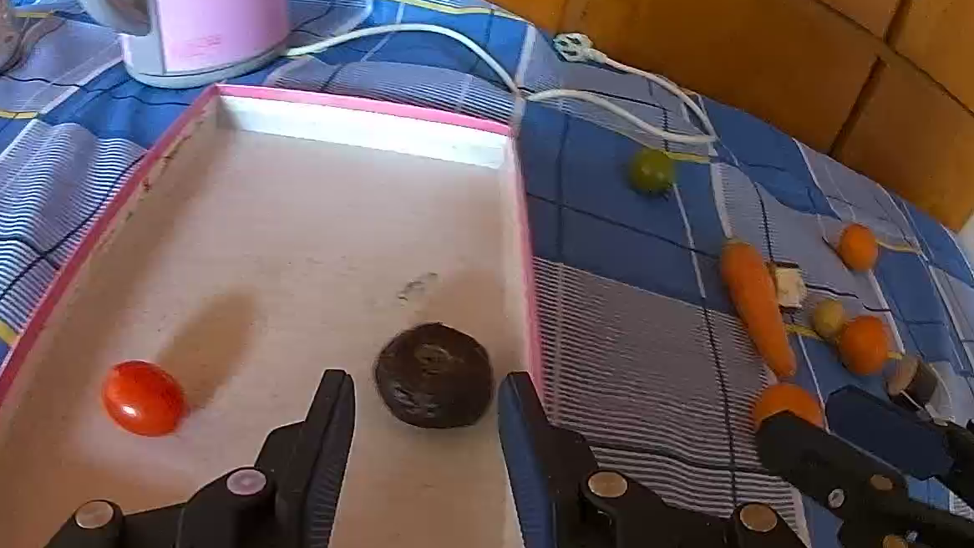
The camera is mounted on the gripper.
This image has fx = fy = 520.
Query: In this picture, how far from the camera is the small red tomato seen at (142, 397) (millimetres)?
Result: 150 millimetres
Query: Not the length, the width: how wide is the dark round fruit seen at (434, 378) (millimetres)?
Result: 42 millimetres
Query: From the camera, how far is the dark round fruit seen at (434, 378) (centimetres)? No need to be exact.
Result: 17 centimetres
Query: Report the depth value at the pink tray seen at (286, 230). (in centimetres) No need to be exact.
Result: 25 centimetres
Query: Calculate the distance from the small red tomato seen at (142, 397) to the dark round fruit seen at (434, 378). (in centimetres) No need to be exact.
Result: 10 centimetres
